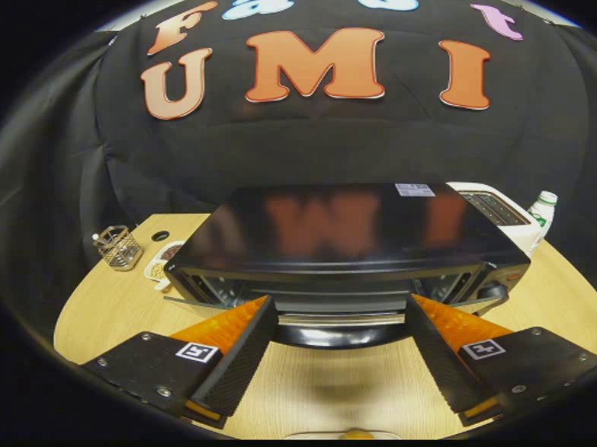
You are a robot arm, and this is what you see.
[request] Give an estimate of the distance between the black toaster oven located at x=335, y=234 and the green label located at x=542, y=211.
a. 16.6 inches
b. 10.3 inches
c. 6.4 inches
[reply] a.
[request] Range to the green label located at x=542, y=211?
a. 1.6 inches
b. 6.0 inches
c. 11.8 inches
d. 3.1 inches
[reply] c.
[request] what is distance of the white appliance located at x=495, y=209 to the camera
a. 6.5 inches
b. 13.5 inches
[reply] b.
